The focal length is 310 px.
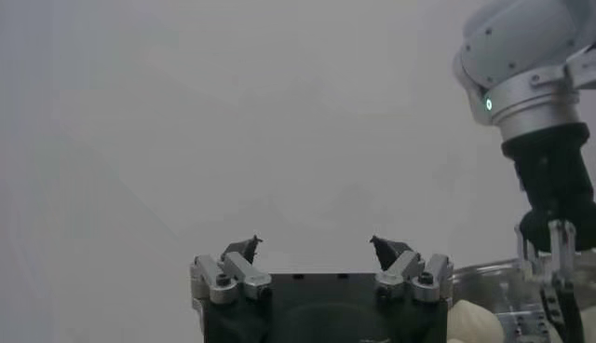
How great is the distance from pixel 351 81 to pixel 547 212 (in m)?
0.495

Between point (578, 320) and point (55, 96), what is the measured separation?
87.5 cm

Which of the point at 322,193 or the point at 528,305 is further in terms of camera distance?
the point at 322,193

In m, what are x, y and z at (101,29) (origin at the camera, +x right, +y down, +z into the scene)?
(-0.420, -0.304, 0.644)

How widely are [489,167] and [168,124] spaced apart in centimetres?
70.2

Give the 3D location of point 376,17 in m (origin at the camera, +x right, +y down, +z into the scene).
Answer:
(0.171, -0.345, 0.677)

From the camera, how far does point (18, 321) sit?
0.625m

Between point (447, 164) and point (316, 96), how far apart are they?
32.0 cm

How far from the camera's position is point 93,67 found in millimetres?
646

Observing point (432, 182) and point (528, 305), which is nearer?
point (528, 305)

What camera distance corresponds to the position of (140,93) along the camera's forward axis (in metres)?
0.657

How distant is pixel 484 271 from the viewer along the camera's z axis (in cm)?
45.6

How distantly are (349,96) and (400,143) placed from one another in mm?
150

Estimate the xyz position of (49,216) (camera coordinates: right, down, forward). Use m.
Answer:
(-0.526, 0.092, 0.638)

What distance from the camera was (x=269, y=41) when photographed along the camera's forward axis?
0.669 m

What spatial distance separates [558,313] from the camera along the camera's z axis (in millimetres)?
224

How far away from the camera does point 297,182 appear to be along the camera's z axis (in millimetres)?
672

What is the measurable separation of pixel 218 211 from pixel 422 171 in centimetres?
44.9

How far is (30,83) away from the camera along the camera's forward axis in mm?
635

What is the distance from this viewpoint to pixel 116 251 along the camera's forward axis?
64.4 centimetres

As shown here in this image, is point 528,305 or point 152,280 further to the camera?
point 152,280
